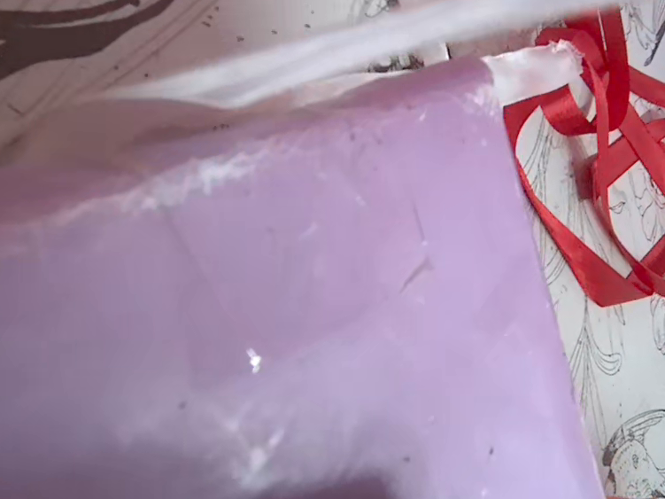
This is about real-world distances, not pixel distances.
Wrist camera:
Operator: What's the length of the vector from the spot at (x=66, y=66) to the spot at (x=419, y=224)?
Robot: about 9.6 centimetres
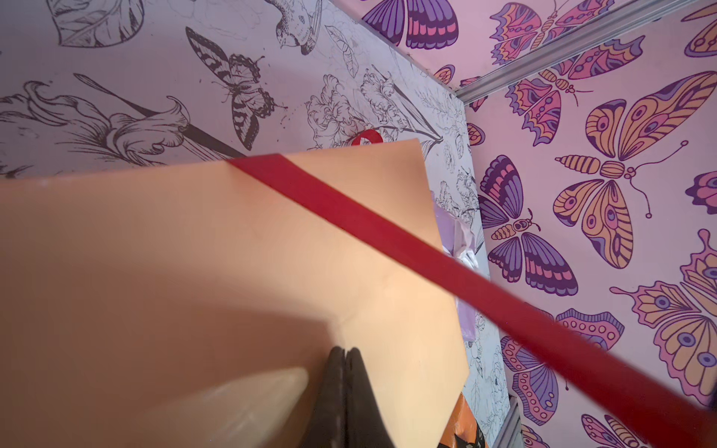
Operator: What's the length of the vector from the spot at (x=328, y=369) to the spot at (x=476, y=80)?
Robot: about 73.2 centimetres
